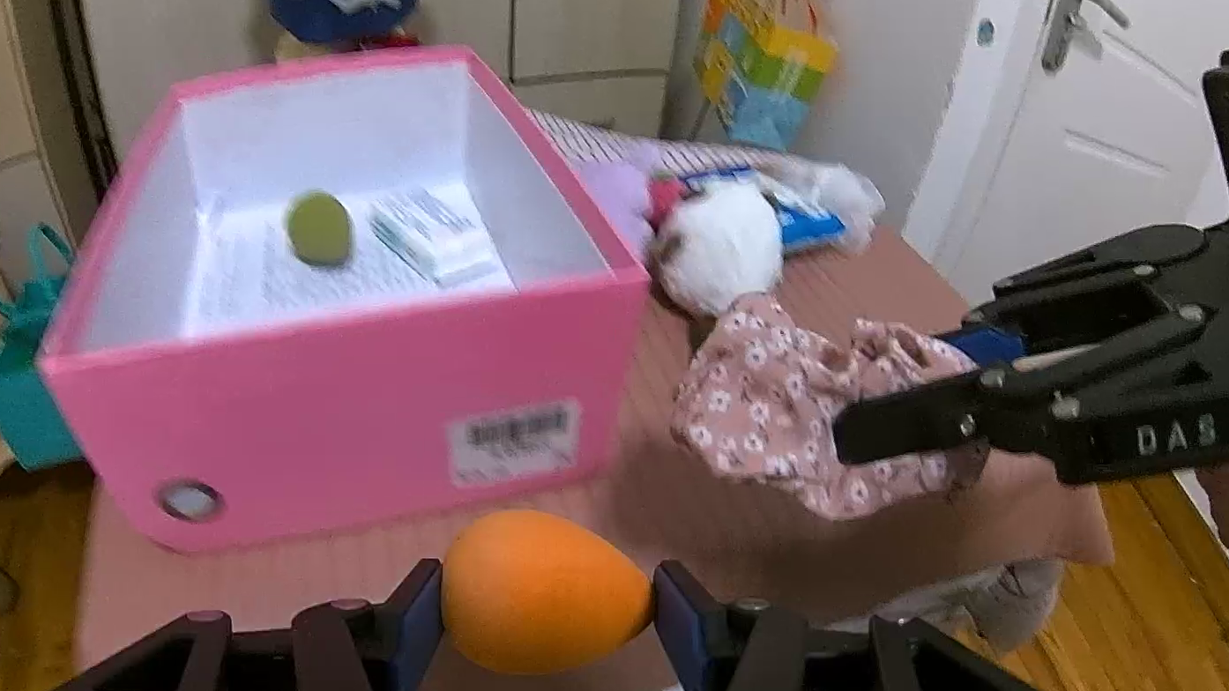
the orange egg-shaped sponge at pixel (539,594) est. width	0.046 metres
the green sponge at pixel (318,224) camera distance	0.378 metres
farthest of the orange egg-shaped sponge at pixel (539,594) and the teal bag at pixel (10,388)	The teal bag
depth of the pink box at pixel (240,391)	0.196 metres
